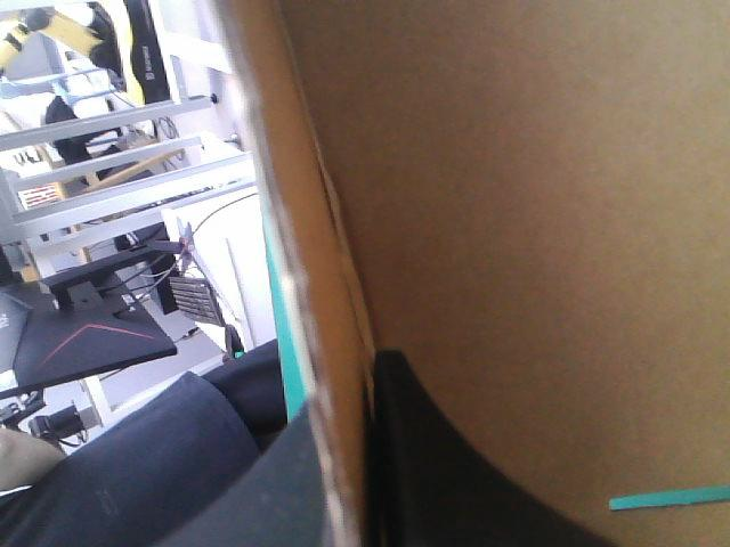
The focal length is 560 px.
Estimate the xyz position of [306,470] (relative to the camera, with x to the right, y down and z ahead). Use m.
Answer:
(-0.007, 0.030, 0.075)

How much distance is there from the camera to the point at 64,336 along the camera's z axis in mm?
1217

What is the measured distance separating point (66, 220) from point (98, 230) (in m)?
0.176

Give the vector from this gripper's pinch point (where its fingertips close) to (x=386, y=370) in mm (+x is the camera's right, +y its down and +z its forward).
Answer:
(3, -8, -15)

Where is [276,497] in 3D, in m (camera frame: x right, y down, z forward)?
(-0.010, 0.030, 0.068)

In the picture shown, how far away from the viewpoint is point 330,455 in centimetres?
7.8

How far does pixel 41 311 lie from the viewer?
1.296 meters

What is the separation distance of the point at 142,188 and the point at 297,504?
1.863 m

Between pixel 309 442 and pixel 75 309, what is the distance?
1.459m

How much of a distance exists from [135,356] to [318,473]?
4.174 feet

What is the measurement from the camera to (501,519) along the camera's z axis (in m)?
0.062

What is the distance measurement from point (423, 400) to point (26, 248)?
1.573m

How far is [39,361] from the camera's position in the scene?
3.578 feet

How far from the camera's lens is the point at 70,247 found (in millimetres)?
1584

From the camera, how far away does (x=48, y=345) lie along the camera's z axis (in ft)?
3.801

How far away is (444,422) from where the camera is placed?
0.087 meters

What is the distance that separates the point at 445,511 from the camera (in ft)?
0.210

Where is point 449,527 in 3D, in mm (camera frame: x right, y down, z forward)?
(10, 30, 60)

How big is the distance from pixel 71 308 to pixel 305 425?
1.459m
